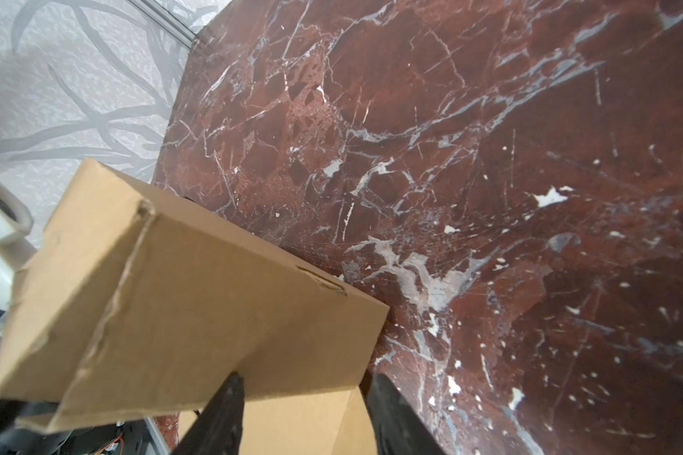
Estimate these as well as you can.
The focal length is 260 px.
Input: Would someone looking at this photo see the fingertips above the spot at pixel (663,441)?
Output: Yes.
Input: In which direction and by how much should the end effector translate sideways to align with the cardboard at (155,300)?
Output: Approximately 4.0 cm to the left.
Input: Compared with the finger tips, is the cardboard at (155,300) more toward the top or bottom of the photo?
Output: The cardboard at (155,300) is nearer the top of the photo than the finger tips.
